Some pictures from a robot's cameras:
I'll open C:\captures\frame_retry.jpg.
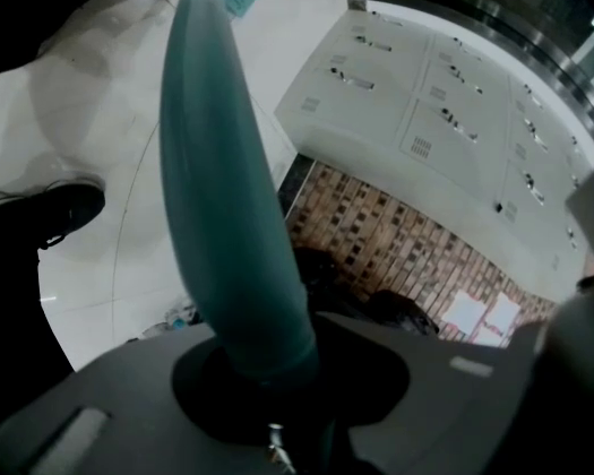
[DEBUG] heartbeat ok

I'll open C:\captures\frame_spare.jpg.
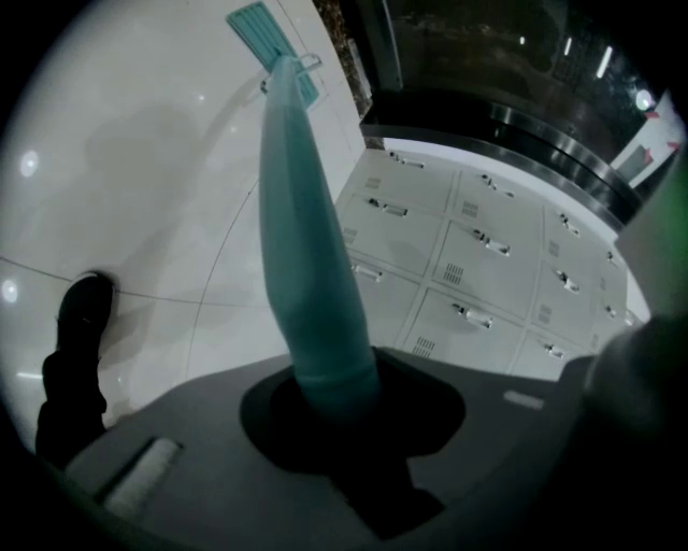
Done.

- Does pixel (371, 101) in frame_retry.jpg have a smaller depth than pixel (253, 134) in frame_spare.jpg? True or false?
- false
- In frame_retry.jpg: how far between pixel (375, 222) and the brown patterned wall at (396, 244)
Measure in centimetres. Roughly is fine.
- 16 centimetres
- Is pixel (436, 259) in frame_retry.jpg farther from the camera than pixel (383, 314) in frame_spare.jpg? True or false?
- true
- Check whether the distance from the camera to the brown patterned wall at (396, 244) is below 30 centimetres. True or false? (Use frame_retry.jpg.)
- false
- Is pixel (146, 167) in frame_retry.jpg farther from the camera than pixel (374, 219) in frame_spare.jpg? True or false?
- false
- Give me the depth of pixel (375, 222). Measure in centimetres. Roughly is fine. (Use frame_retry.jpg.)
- 86 centimetres
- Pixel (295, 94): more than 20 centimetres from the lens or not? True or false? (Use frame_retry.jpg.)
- true
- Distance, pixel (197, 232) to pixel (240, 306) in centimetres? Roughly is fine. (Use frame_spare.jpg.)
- 26 centimetres
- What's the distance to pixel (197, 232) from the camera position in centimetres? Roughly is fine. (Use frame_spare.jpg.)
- 28 centimetres
